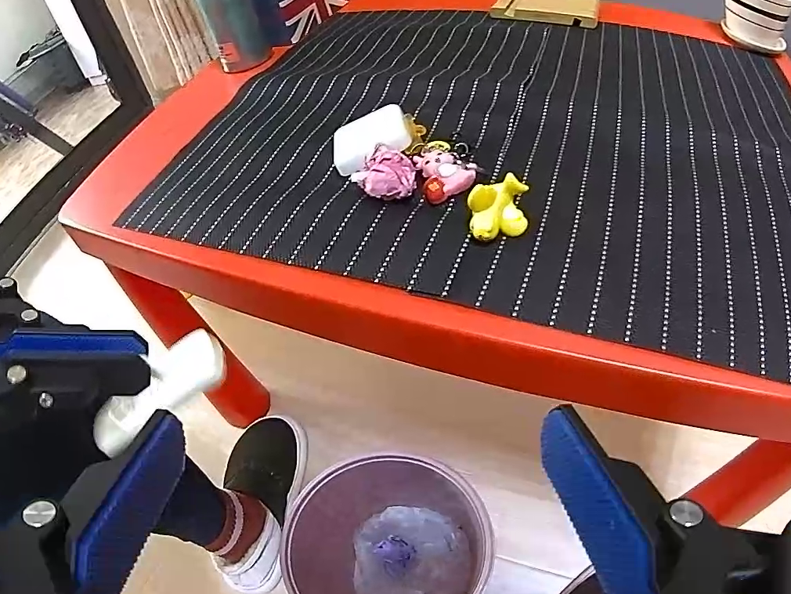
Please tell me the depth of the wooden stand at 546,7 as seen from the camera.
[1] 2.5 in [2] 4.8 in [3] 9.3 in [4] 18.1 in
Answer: 4
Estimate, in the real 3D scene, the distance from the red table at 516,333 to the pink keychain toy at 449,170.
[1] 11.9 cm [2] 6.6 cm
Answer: 1
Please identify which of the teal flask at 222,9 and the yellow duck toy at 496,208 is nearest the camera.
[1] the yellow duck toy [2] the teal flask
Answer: 1
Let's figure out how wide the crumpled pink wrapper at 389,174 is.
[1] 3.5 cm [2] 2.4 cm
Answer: 1
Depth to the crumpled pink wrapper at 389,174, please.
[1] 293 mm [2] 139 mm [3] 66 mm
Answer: 1
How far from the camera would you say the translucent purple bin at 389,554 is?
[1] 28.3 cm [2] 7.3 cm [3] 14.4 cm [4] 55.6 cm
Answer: 4
